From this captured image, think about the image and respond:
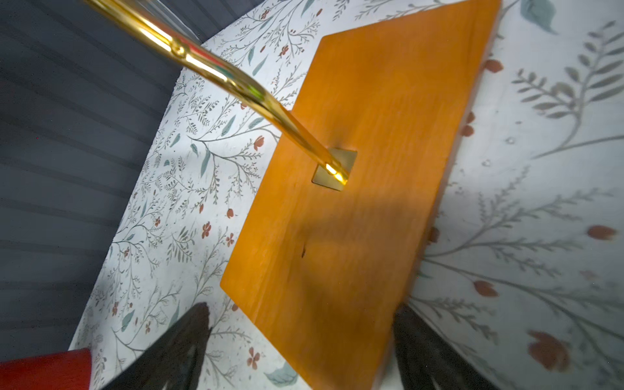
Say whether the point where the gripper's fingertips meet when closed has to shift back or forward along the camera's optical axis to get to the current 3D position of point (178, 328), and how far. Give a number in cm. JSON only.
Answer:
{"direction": "back", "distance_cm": 1.8}

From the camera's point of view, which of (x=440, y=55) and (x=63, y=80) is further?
(x=63, y=80)

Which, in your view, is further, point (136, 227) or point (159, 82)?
point (159, 82)

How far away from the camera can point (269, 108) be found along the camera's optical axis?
0.096m

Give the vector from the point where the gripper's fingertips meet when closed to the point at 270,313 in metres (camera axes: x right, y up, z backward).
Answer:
(-0.020, -0.020, -0.041)

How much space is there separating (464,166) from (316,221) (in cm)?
8.7

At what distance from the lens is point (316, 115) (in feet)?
0.540

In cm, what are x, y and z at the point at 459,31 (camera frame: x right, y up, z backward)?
(8.8, 8.3, -12.2)

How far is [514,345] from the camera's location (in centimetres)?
8.8

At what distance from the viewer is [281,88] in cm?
24.8

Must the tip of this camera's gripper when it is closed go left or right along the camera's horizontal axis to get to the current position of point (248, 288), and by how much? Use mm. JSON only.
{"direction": "left", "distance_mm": 38}

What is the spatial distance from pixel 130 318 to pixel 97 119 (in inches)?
13.39

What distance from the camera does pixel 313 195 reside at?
0.464 feet

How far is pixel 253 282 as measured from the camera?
15.1 centimetres

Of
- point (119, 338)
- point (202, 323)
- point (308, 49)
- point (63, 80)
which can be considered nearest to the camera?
point (202, 323)

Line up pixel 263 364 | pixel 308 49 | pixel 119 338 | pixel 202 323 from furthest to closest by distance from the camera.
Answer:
pixel 119 338
pixel 308 49
pixel 263 364
pixel 202 323

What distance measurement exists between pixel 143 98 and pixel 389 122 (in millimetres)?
525

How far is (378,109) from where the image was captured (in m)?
0.134

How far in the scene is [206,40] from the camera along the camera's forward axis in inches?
19.81

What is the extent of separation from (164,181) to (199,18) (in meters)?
0.331

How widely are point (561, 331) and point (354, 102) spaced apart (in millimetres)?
138

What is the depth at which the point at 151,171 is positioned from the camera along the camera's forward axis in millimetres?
414

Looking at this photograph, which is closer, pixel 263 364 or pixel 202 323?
pixel 202 323

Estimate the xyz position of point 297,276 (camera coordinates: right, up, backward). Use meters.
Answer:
(-0.003, -0.047, -0.132)

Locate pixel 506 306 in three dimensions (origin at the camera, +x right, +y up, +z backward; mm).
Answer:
(87, -46, -93)

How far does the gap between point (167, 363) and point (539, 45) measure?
213 mm

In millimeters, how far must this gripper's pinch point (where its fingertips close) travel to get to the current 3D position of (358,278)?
33
